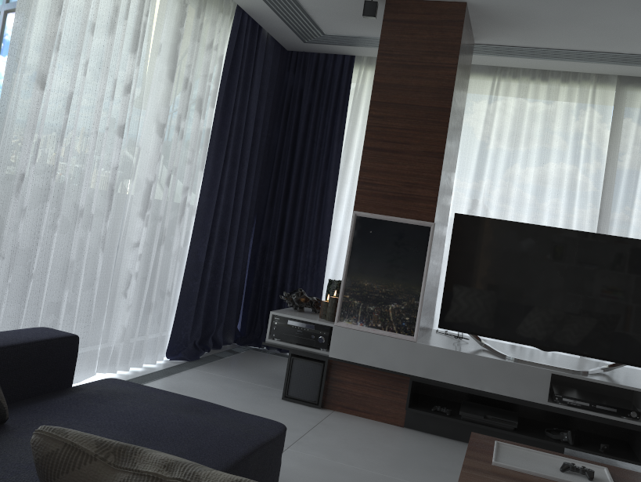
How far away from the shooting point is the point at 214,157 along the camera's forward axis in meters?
4.96

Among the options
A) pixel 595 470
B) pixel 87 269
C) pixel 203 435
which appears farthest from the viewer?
pixel 87 269

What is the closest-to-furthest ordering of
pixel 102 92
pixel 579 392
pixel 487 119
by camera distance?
pixel 102 92 < pixel 579 392 < pixel 487 119

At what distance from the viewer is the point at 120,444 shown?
3.42 ft

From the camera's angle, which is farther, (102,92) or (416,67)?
(416,67)

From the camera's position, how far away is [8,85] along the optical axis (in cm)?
290

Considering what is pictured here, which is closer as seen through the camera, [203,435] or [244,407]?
[203,435]

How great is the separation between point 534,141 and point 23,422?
174 inches

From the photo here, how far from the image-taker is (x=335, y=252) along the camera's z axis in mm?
5873

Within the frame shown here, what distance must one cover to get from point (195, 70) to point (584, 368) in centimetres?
305

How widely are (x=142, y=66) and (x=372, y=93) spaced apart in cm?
140

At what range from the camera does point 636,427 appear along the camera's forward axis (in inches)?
148

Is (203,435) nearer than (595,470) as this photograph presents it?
Yes

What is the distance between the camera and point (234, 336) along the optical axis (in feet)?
18.9

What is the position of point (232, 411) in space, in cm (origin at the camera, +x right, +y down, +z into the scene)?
(-35, 67, 279)

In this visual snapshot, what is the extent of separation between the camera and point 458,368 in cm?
402

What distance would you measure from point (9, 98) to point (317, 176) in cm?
320

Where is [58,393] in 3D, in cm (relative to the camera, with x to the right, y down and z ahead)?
(-97, 56, 257)

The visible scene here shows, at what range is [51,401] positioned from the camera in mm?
2406

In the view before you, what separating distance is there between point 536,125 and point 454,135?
4.28 ft

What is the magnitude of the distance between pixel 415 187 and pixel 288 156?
1.92 meters

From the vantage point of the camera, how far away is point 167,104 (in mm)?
4110

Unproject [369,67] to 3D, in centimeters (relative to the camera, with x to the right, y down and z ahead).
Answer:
(42, -149, 584)
